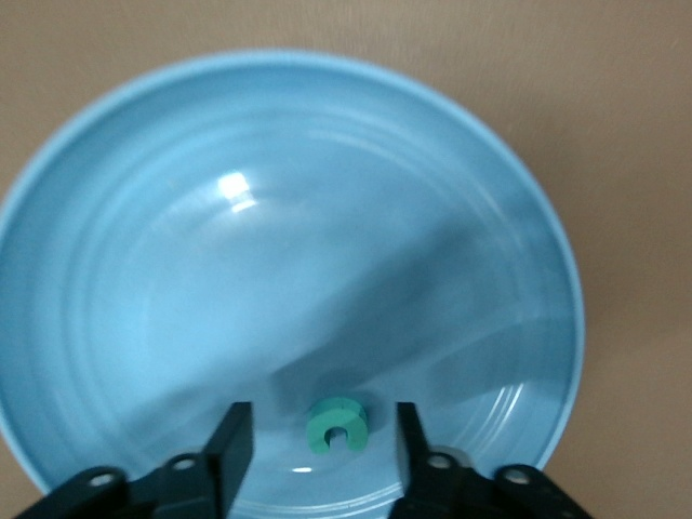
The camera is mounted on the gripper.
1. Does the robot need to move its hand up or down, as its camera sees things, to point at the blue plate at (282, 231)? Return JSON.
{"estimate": "up"}
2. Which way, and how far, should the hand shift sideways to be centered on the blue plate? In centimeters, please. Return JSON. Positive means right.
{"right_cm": -1.2}
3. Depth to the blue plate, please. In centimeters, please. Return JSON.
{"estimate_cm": 14.3}
